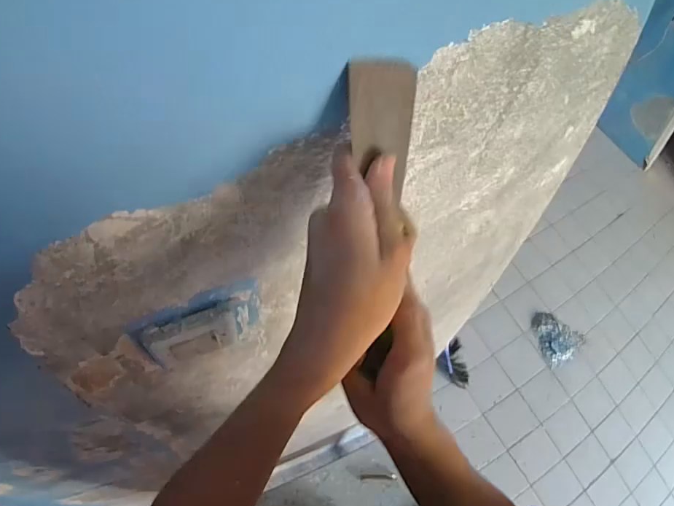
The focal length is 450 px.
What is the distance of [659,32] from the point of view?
7.264 feet

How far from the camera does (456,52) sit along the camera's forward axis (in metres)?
0.259

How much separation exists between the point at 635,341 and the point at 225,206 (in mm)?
2524

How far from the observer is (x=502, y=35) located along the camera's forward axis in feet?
0.875

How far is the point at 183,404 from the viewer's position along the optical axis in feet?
1.708

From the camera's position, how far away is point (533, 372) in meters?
1.890

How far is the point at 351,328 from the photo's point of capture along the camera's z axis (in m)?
0.237

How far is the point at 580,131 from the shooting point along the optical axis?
0.471m

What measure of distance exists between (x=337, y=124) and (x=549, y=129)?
280 mm

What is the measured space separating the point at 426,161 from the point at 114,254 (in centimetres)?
23.7

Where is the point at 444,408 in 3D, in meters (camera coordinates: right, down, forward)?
(0.465, 0.678, 1.836)

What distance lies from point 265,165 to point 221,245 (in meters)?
0.069

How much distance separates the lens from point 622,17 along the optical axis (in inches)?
12.77

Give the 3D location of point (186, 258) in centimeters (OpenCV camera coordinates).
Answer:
(-10.1, 0.6, 29.2)

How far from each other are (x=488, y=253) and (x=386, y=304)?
0.439 m

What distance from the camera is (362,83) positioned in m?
0.230

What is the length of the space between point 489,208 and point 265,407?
355 mm

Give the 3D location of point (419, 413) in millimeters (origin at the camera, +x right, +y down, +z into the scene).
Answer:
(54, 104, 275)
